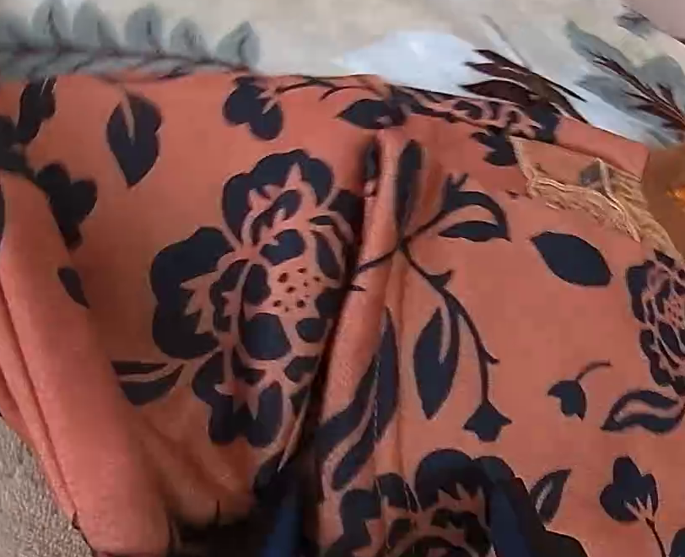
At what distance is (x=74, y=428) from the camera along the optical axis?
85 mm

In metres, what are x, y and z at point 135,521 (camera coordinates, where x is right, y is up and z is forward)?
(-0.039, -0.043, 0.083)

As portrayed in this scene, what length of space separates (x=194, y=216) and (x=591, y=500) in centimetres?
12.9

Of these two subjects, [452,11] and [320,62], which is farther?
[452,11]

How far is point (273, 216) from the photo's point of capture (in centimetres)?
12.6

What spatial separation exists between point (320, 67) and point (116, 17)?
0.07m

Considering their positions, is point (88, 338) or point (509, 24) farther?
point (509, 24)

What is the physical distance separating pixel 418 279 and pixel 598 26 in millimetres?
297

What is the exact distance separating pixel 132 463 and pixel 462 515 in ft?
0.25

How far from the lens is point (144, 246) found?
0.387 ft

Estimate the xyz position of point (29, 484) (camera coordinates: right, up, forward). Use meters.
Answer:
(-0.077, -0.046, 0.101)

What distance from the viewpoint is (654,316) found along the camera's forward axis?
0.510ft

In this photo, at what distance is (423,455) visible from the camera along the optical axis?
11.3 centimetres

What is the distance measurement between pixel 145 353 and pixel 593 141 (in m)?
0.19

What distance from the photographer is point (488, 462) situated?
116mm

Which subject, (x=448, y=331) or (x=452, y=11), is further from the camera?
(x=452, y=11)

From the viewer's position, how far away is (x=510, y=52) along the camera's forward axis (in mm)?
227

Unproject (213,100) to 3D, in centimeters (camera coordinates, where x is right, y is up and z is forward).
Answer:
(-3.7, 5.1, 13.8)

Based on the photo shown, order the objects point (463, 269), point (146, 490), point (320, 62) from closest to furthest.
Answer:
point (146, 490) → point (463, 269) → point (320, 62)

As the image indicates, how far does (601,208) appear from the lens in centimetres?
18.2

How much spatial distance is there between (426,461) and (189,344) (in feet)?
0.20

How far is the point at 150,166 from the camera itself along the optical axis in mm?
126

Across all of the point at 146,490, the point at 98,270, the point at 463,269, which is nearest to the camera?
the point at 146,490
